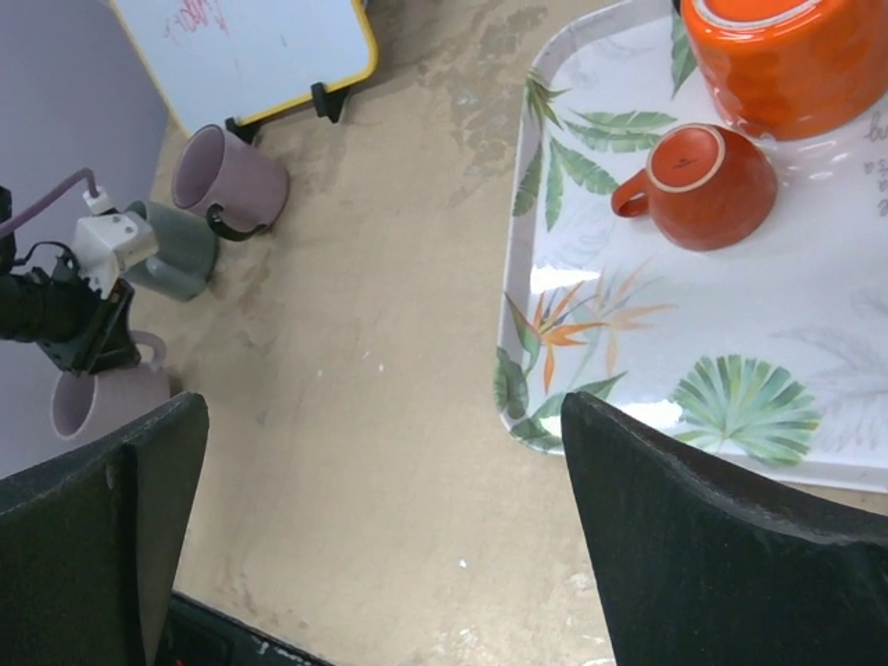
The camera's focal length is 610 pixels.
Sideways direction for the leaf-print tray at pixel (777, 346) to reach alignment with the gripper, in image terms: left.
For the orange mug at pixel (704, 186) versus the leaf-print tray at pixel (777, 346) in the camera frame, the vertical direction is up.
Looking at the orange mug at pixel (704, 186), you'd find the gripper off to the left in this shot.
